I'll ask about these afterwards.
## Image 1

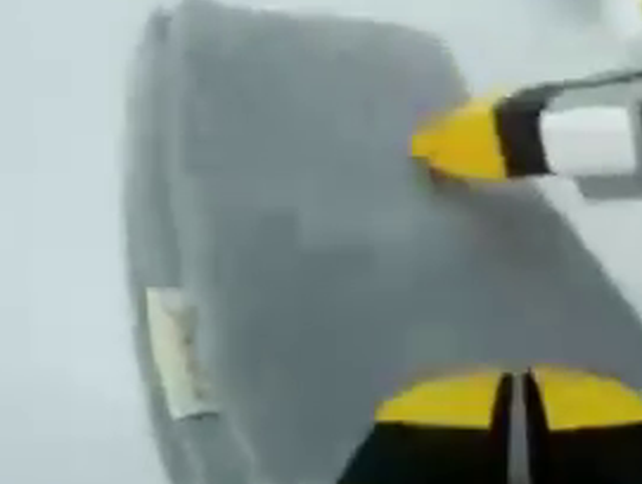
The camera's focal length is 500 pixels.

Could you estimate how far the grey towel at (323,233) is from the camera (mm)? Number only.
183

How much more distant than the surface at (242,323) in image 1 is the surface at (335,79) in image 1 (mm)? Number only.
84

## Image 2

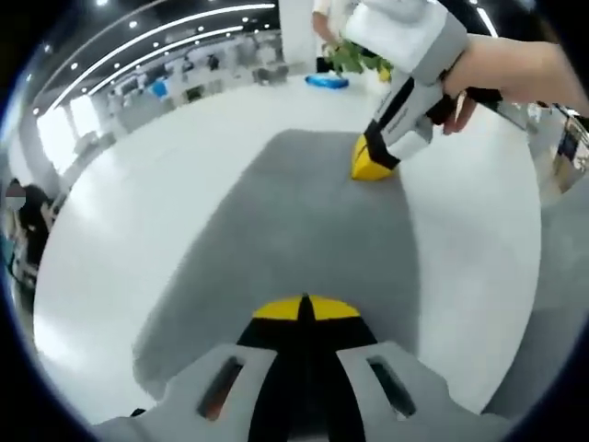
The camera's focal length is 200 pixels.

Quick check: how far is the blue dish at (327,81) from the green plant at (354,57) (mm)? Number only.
173

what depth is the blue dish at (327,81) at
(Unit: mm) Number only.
590

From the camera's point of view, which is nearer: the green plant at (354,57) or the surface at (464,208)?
surface at (464,208)

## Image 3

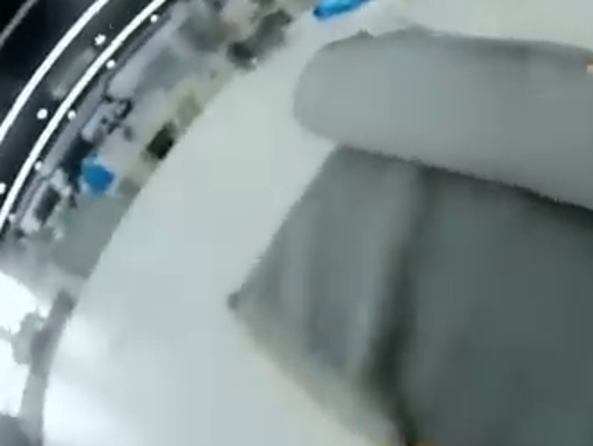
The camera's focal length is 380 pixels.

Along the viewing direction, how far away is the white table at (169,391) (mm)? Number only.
266

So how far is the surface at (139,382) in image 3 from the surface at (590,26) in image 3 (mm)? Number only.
472

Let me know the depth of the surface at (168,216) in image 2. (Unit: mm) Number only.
198

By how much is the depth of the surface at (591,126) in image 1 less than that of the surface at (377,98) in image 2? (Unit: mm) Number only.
368

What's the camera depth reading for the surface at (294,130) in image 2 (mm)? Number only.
319

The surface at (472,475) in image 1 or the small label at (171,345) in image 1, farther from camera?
small label at (171,345) in image 1

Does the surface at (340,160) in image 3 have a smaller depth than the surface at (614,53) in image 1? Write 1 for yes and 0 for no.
1

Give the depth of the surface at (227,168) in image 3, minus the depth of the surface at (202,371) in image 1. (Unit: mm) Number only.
321

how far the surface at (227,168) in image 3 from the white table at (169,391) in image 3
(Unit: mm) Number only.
279

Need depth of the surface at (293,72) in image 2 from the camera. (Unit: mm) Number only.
2787

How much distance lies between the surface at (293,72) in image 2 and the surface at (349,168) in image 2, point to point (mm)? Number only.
3588

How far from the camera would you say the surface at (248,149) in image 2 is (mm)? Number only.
283

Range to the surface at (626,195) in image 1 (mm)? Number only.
165

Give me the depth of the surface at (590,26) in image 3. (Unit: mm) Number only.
182

